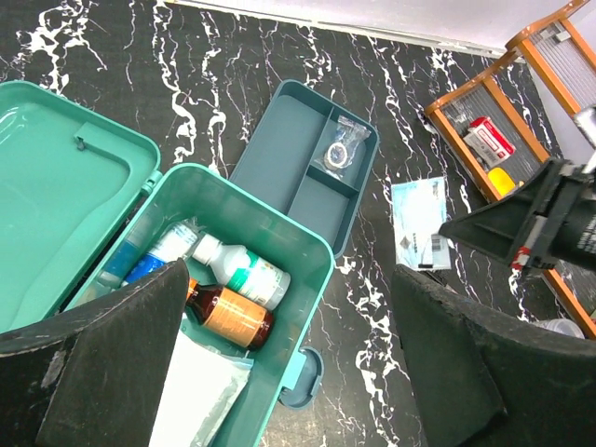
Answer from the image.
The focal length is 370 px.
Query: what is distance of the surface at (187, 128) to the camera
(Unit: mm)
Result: I'd estimate 440 millimeters.
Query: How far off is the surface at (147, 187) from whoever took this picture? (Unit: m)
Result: 0.271 meters from the camera.
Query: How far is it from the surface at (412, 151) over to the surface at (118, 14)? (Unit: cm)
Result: My estimate is 44.4 centimeters.
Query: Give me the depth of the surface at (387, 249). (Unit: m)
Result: It's about 0.487 meters away.
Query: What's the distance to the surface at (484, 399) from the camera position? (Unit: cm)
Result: The camera is 7.6 centimeters from the surface at (484, 399).
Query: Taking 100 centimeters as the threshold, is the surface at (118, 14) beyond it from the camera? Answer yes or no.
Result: No.
